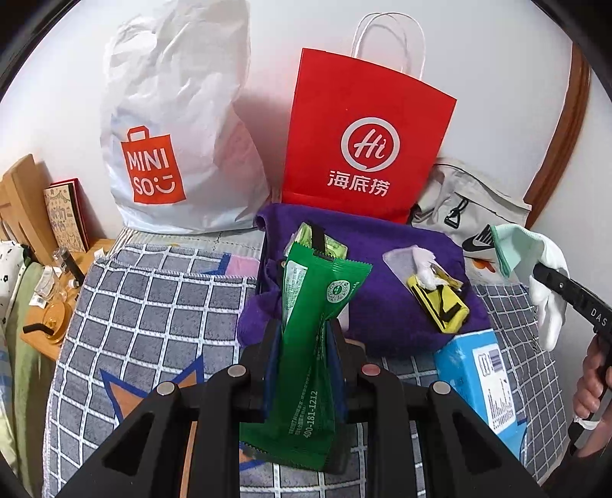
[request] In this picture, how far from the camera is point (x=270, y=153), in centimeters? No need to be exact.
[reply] 39 cm
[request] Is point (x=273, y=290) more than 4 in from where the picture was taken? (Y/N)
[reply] Y
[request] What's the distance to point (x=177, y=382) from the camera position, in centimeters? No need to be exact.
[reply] 20 cm
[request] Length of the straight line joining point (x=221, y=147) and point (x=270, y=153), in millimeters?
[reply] 189 mm
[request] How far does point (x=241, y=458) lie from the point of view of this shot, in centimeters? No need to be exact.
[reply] 16 cm
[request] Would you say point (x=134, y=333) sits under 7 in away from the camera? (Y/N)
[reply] N
